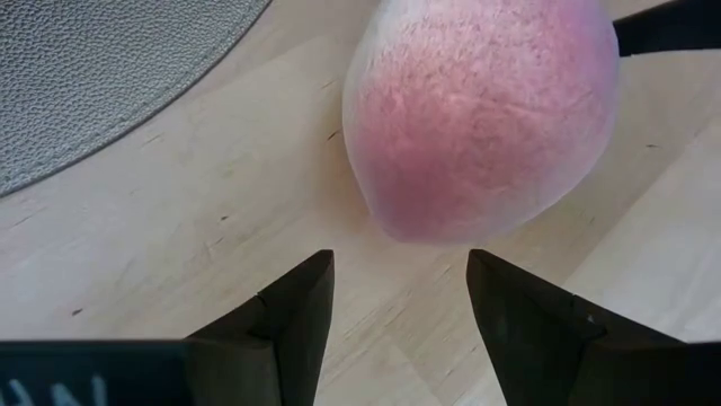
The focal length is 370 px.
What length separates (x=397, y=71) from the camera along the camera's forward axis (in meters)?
0.087

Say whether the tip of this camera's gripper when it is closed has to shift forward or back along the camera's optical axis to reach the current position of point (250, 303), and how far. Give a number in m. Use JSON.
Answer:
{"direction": "back", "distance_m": 0.038}

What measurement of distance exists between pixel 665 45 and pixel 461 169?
0.311 ft

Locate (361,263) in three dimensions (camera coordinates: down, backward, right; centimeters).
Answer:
(2.2, -13.6, -0.1)

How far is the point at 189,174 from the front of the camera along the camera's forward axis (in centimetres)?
11.8

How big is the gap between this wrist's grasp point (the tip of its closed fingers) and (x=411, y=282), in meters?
0.037

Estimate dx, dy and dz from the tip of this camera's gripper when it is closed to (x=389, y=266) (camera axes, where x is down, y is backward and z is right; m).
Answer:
(0.005, -0.031, 0.000)

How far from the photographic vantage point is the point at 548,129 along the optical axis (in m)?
0.085

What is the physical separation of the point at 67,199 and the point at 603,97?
14.7 cm

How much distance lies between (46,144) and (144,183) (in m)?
0.027

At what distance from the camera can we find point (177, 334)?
110 millimetres

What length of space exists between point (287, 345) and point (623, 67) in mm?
246

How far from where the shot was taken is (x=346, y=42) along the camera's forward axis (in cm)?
14.8

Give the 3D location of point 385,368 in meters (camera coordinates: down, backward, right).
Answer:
(0.060, -0.134, 0.008)

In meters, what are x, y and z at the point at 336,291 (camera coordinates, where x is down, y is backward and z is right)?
(0.031, -0.131, -0.010)

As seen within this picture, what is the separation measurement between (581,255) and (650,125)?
0.101 m

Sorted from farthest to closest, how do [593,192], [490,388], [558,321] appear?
1. [593,192]
2. [490,388]
3. [558,321]

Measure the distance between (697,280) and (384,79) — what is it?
0.781 ft

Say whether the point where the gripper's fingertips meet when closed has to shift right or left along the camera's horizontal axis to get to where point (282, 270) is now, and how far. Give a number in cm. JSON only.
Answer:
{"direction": "left", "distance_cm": 3.8}

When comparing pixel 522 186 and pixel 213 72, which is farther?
pixel 213 72

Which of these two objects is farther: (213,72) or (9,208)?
(213,72)

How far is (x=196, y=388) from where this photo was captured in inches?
1.44

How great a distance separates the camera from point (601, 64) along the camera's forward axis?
0.086 meters

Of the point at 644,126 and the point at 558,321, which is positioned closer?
the point at 558,321

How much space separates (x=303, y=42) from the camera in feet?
0.463

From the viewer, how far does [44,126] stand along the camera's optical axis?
0.342 ft

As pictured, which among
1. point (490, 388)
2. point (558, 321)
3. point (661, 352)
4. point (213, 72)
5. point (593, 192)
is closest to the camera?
point (661, 352)
